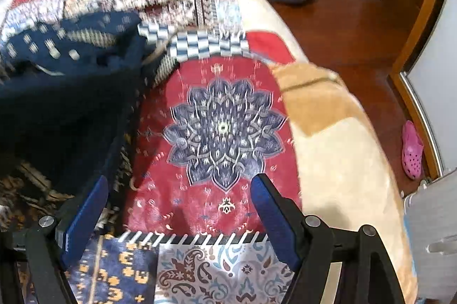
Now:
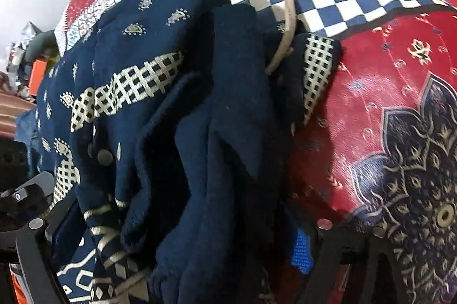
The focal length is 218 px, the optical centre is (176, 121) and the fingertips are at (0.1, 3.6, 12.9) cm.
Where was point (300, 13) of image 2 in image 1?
[168, 48]
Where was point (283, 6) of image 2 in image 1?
[162, 43]
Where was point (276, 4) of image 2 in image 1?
[159, 41]
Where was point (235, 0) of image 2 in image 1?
[141, 33]
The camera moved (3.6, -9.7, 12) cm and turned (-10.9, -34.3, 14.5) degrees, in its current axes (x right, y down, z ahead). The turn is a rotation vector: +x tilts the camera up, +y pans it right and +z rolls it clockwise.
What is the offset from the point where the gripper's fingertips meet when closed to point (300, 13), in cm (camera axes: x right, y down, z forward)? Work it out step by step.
In image 1: (168, 48)
Lens distortion: too large to triangulate
Depth ≈ 10.9 cm
Right of the camera ≈ 7.8 cm
Down from the camera ≈ -6.9 cm
Offset = (right, down, depth) - fingertips = (7.8, -6.9, 10.9) - (0.1, 3.6, 12.9) = (7.7, -10.5, -2.0) cm
Is that point where the fingertips would close? no
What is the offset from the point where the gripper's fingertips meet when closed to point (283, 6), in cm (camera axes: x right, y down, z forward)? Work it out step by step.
In image 1: (162, 43)
Lens distortion: too large to triangulate
Depth ≈ 11.6 cm
Right of the camera ≈ 7.0 cm
Down from the camera ≈ -7.6 cm
Offset = (right, down, depth) - fingertips = (7.0, -7.6, 11.6) - (0.1, 3.6, 12.9) = (6.9, -11.2, -1.3) cm
Is that point where the fingertips would close? no
